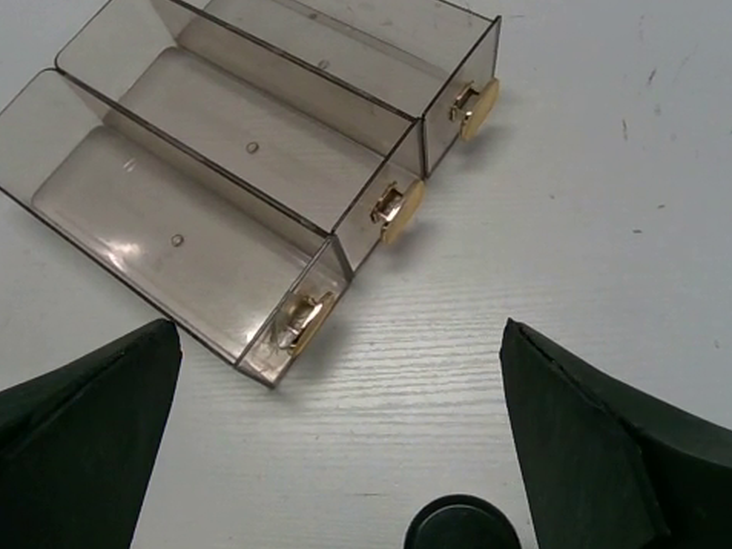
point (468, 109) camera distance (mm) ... 340
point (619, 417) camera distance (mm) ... 89
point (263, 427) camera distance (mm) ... 334
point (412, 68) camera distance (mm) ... 405
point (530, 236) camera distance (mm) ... 353
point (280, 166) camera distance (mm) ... 391
